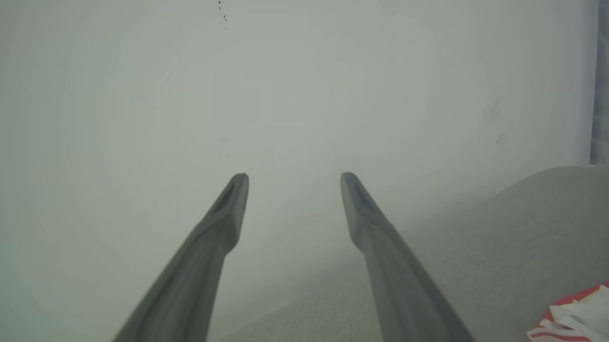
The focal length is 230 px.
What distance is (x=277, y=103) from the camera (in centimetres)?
48.7

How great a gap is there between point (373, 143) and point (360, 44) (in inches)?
8.73

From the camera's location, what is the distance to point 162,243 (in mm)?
487

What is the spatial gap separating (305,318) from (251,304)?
0.257 m

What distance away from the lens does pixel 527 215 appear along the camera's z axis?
0.422m

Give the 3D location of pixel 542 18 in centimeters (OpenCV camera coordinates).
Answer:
(66.2, -40.2, 59.7)

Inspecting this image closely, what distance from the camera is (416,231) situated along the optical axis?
628 mm

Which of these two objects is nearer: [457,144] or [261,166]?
[261,166]

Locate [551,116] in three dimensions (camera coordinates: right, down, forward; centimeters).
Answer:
(75.7, -14.2, 67.1)

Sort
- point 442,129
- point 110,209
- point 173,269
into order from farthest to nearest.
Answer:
point 442,129 > point 110,209 > point 173,269

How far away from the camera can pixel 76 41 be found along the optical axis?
389 millimetres

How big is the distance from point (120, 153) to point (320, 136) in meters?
0.402

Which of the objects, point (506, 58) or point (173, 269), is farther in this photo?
point (506, 58)

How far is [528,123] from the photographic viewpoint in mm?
651

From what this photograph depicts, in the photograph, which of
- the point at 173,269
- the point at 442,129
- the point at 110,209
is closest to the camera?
the point at 173,269

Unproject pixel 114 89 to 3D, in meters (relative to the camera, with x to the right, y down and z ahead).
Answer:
(-0.350, -0.137, 0.417)

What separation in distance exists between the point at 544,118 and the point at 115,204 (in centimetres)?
114.3

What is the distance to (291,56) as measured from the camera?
1.564 feet

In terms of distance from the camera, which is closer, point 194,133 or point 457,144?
point 194,133

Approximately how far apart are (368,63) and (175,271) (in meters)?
0.547

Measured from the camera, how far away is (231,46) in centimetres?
44.9

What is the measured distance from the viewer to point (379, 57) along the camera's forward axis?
51.7 cm

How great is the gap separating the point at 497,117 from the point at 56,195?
3.434 ft
